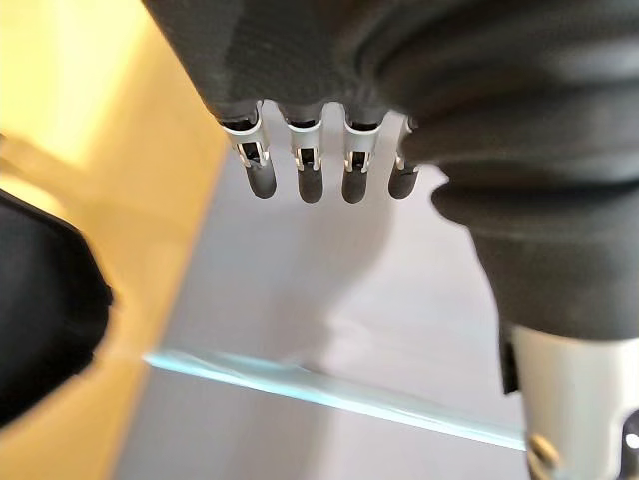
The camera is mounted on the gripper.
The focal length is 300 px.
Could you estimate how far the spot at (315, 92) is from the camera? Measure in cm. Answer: Approx. 6.0 cm.
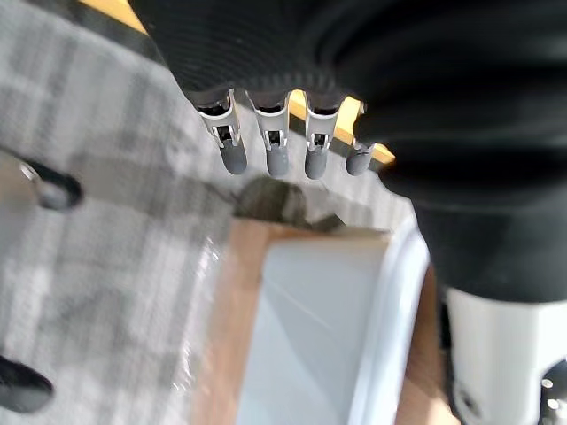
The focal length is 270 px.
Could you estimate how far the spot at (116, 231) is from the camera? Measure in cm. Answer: Approx. 48.8 cm.
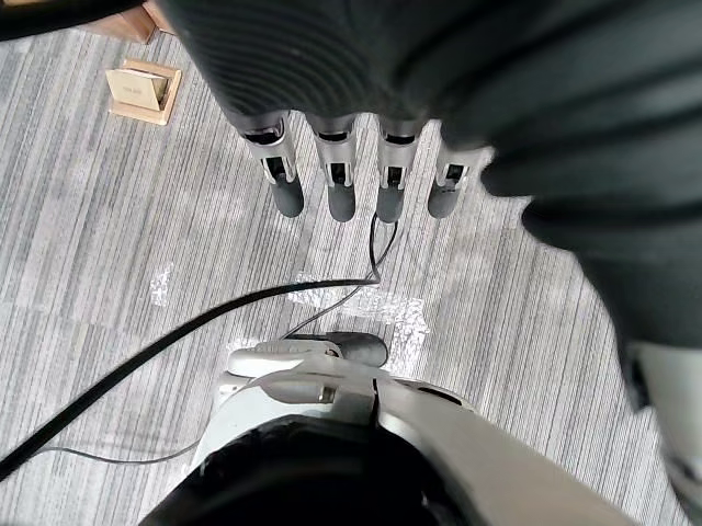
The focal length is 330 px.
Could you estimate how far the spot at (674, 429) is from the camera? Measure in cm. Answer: Approx. 7.3 cm.
